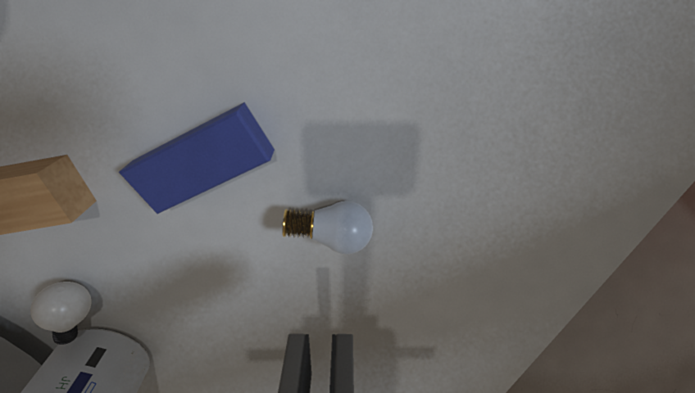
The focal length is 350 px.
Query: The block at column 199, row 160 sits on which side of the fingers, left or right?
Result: left
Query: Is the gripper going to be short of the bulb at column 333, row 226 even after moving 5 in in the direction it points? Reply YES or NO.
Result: NO
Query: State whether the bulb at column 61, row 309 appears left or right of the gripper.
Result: left
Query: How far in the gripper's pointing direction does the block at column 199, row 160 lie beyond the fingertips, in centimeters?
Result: around 7.5 cm
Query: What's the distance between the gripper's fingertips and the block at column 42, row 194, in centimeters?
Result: around 16.5 cm
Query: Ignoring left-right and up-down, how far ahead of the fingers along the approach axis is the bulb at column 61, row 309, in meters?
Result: around 0.066 m
